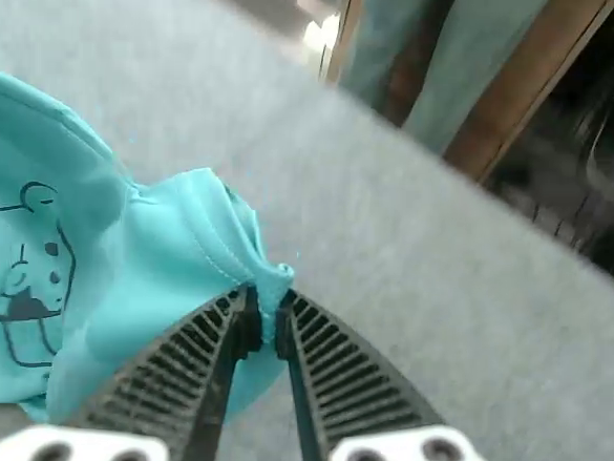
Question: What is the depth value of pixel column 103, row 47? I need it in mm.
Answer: approx. 455 millimeters

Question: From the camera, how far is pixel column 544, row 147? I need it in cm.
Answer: approx. 152.8 centimeters

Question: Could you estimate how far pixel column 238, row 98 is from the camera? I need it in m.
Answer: approx. 0.447 meters

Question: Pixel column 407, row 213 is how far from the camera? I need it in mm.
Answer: approx. 413 millimeters

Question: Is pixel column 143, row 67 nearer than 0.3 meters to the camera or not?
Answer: no

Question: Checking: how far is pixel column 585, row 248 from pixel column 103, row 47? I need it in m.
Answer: approx. 1.336 meters

